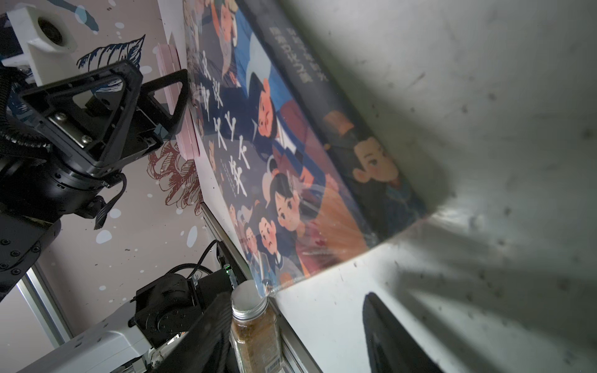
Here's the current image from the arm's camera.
> Swinging the camera left or right would put the pink case at pixel column 168, row 65 farther from the centre of view. Which is it?
right
> Say someone nudges the pink case at pixel column 168, row 65 straight toward the middle of the picture. Would it slide right or left?
right
> After mirroring the image left-to-right, which would appear higher, the cartoon book at pixel column 320, row 196 or the spice bottle at pixel column 253, row 330?
the cartoon book
> If the gripper traveled in a straight line from the camera to each object, which trip would be longer, the cartoon book at pixel column 320, row 196 or the spice bottle at pixel column 253, row 330?
the spice bottle
